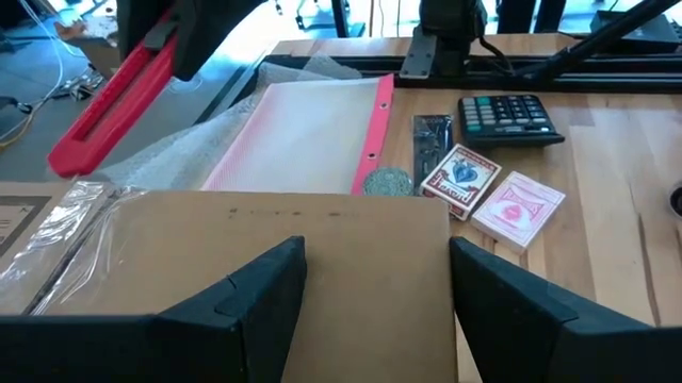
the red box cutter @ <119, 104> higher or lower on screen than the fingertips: Higher
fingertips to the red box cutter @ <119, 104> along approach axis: 6.8 cm
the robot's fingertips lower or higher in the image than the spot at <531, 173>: Lower
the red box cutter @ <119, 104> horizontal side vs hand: Left
